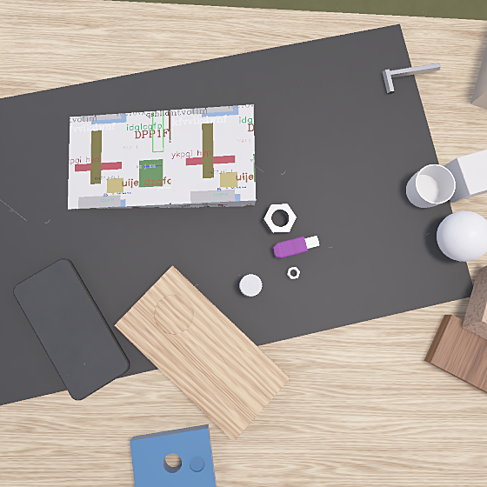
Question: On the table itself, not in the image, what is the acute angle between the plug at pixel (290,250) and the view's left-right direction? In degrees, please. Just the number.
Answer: 15

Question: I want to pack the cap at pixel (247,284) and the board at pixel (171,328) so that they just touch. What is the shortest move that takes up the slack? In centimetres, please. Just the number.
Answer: 3

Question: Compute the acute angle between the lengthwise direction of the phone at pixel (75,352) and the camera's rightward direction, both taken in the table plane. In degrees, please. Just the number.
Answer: 58

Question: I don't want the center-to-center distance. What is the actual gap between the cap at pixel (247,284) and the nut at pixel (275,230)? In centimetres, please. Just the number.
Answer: 5

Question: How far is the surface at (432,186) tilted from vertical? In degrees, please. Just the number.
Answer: 89

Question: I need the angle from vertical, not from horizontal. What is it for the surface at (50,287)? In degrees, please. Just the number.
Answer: 90

